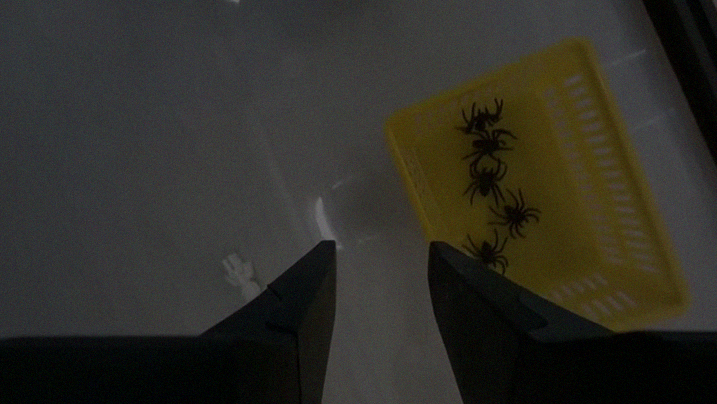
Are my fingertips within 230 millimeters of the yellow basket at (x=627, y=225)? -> Yes.
